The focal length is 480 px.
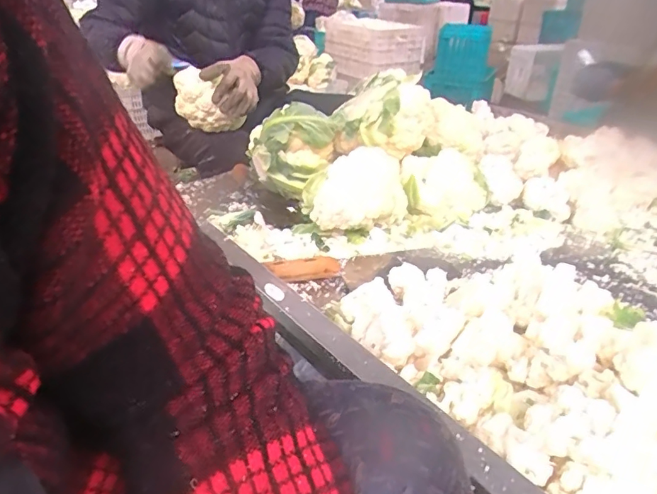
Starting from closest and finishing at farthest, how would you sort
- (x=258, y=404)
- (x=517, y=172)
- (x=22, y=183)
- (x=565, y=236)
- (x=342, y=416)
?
(x=22, y=183), (x=258, y=404), (x=342, y=416), (x=565, y=236), (x=517, y=172)

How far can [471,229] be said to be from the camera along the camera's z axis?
0.795 meters

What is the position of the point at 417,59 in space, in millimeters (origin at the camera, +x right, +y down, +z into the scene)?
(482, -1014, 2615)

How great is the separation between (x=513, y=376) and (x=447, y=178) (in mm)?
428

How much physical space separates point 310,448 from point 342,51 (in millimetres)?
2571

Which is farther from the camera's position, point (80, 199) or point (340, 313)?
point (340, 313)

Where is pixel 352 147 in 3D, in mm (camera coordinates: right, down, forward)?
(42, -176, 855)

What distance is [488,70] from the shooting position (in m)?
2.512

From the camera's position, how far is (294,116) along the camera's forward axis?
800 millimetres

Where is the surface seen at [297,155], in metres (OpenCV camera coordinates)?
(-0.052, -0.156, 0.821)

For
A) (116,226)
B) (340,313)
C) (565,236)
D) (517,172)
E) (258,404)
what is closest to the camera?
(116,226)

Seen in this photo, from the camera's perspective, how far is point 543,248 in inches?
30.40

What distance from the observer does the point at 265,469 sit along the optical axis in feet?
0.824

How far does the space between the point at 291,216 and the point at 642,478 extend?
0.585m

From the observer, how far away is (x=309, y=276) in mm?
665

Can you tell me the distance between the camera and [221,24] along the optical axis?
118.0 centimetres

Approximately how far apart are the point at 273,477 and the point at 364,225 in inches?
20.20

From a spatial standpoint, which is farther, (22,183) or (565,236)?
(565,236)

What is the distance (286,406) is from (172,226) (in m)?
0.124

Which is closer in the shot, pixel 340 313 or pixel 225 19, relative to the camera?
pixel 340 313

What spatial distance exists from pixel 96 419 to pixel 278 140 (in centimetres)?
61.9

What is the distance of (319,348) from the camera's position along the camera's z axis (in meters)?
0.471

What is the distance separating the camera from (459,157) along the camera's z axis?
830 mm
